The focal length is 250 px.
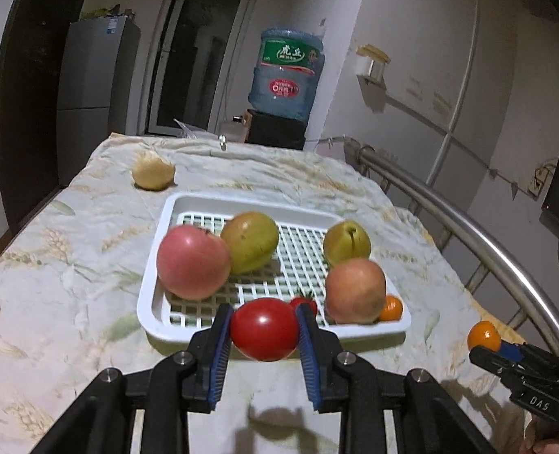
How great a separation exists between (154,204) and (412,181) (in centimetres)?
63.4

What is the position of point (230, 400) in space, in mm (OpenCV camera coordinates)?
(-38, 143, 168)

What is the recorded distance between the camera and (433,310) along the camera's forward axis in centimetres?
34.6

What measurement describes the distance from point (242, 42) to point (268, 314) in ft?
8.23

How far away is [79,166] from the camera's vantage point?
151.4 cm

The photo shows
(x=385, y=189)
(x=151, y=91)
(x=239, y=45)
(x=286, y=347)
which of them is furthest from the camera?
(x=151, y=91)

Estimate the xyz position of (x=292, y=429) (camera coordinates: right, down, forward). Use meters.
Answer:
(0.014, 0.166, 0.157)

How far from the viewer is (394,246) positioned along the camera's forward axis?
0.47 meters

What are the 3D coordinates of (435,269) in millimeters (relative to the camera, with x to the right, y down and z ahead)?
(330, 82, 447)

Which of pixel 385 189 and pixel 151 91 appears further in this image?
pixel 151 91

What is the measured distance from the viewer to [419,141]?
3.233 feet

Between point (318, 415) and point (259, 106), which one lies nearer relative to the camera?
point (318, 415)

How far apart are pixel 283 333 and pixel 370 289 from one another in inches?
6.78

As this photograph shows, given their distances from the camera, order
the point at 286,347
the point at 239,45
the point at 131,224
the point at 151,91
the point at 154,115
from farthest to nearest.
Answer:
the point at 154,115 → the point at 151,91 → the point at 239,45 → the point at 131,224 → the point at 286,347

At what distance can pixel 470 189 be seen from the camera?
1231 mm

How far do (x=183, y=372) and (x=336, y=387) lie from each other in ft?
0.15

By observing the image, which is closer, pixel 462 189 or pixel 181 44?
pixel 462 189

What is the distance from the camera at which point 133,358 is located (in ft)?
0.55

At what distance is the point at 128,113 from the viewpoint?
1897 mm

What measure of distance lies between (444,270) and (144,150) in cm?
76.8

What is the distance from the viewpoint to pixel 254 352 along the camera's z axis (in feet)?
0.30

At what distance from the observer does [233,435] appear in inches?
5.58

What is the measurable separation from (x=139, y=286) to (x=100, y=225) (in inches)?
5.43
